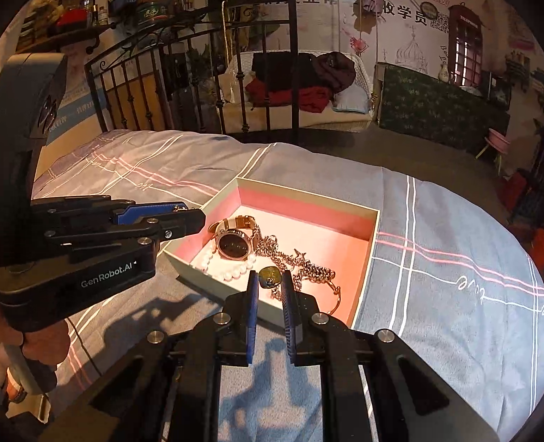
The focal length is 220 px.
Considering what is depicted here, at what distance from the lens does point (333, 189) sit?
347 millimetres

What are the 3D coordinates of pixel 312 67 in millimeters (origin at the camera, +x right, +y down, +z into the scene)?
(298, -1118, 1276)

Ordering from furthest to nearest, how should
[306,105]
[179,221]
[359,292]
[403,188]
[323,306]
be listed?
[306,105]
[403,188]
[323,306]
[359,292]
[179,221]

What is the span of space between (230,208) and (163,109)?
39.94 inches

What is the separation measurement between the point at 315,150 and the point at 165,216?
1595 mm

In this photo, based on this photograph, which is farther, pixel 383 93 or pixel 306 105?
pixel 383 93

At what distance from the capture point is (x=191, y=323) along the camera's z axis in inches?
7.57

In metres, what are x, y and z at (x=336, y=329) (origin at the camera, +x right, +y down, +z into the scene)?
(0.023, 0.038, 0.068)

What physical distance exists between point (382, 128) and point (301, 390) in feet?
8.094

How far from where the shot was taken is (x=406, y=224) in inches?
10.96

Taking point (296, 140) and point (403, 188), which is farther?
point (296, 140)

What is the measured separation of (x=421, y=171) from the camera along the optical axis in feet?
4.461

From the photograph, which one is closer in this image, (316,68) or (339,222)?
(339,222)

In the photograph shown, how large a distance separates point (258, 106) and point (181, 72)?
73.1 centimetres

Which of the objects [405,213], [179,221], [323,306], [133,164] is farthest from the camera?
[133,164]

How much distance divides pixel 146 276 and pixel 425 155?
7.129ft

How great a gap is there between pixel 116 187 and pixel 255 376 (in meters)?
0.488

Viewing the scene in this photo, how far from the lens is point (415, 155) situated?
1.561m

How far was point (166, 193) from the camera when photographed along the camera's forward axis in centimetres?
38.1

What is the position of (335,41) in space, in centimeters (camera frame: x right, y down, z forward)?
(72.9, -201.7, 173.7)

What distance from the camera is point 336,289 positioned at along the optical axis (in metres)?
0.215

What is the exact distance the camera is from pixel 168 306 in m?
0.206

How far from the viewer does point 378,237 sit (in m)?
0.268
